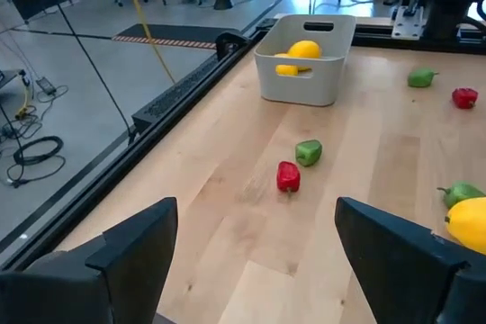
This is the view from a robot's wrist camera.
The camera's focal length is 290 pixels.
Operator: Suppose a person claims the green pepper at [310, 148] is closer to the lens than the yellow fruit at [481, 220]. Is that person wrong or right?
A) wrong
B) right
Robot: A
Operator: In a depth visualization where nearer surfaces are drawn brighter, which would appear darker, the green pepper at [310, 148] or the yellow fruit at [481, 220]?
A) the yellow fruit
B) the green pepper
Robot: B
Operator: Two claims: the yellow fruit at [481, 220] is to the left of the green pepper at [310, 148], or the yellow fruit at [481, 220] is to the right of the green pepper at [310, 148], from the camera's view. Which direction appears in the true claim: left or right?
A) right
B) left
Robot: A
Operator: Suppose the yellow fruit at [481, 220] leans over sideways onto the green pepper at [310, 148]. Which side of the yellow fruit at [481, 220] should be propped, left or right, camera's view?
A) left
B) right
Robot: A
